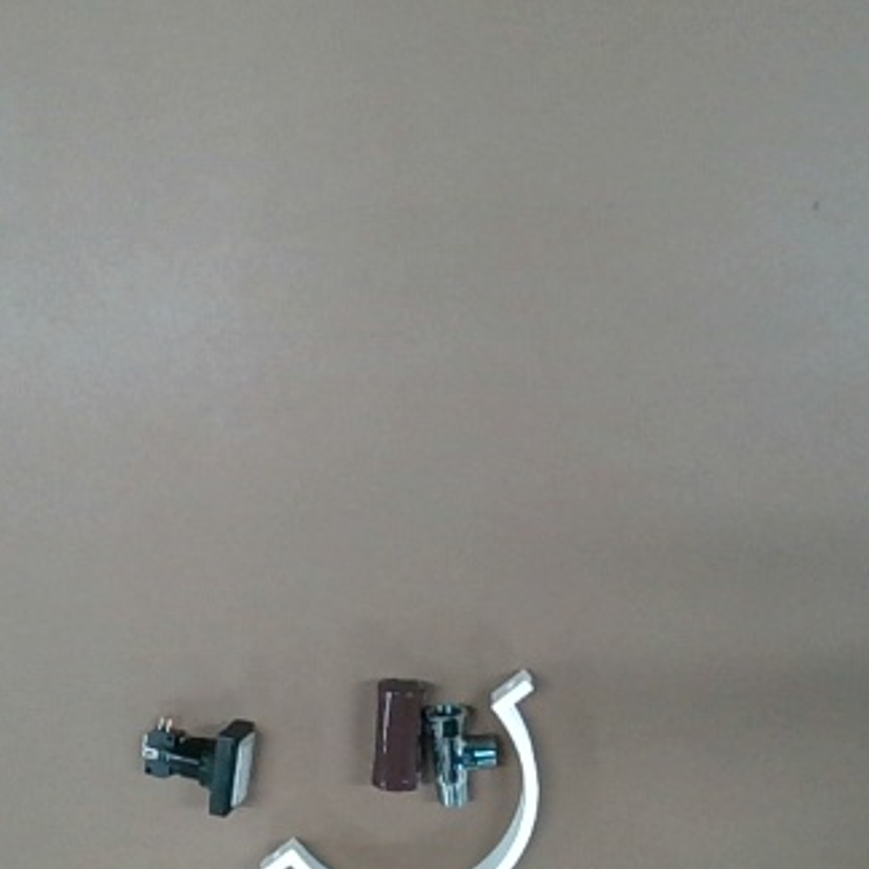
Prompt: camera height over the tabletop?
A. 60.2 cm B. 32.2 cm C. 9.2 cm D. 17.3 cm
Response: A. 60.2 cm

